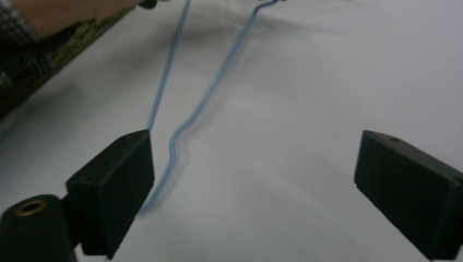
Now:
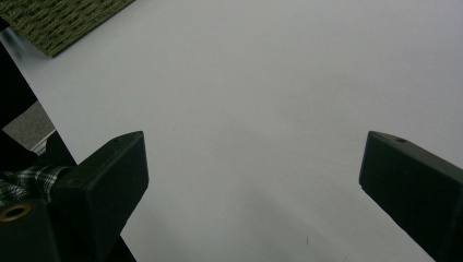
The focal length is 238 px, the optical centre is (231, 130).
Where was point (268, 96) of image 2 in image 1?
[256, 209]
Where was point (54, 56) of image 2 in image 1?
out of view
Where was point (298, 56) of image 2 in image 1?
[293, 144]
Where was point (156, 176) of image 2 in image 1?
out of view
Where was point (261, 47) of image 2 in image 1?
[244, 127]
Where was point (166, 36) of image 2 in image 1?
[123, 101]
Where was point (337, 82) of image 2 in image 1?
[346, 191]
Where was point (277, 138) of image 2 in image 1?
out of view
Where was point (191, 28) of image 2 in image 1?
[155, 91]
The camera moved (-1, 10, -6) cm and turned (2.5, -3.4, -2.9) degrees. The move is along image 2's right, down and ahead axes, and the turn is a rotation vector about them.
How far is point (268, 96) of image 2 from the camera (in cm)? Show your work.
Match in image 1: (256, 209)
Lens distortion: small
Without the rotation = (256, 209) rotated by (-2.5, 3.4, 2.9) degrees = (266, 223)
Parallax in y = 223 - 96 = 127 px
Pixels from centre = 223 - 130 = 93 px
Depth = (focal length · move down - pixels from centre · move ahead) / parallax = (238 · 10 - 93 · (-6)) / 127 = (2380 - (-558)) / 127 = 2938 / 127 = 23.1 cm
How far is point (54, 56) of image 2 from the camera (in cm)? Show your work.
Match in image 1: out of view, so can't triangulate
Depth by eye ≈ 34.8 cm
